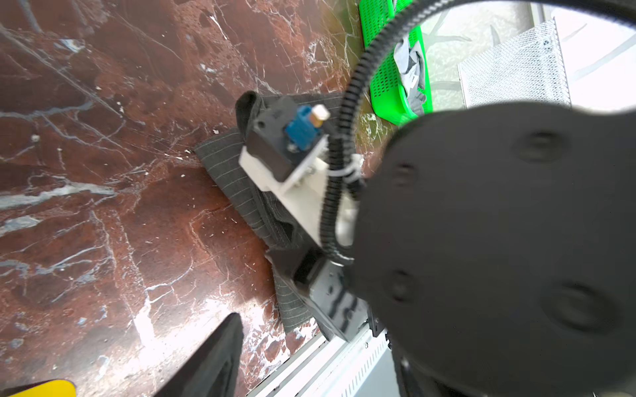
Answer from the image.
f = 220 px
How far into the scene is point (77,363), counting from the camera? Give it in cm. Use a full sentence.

The depth of point (77,363) is 16.4cm.

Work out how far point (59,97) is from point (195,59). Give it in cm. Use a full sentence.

The distance of point (59,97) from point (195,59) is about 12.8cm.

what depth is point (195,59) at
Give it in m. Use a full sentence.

Along the camera's viewing axis, point (195,59) is 0.258m out.

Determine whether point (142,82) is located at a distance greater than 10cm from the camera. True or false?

True.

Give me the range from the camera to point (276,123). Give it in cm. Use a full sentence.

In this image, the depth of point (276,123) is roughly 12.7cm.

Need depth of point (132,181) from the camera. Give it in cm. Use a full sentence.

The z-distance from the camera to point (132,181) is 20.2cm.

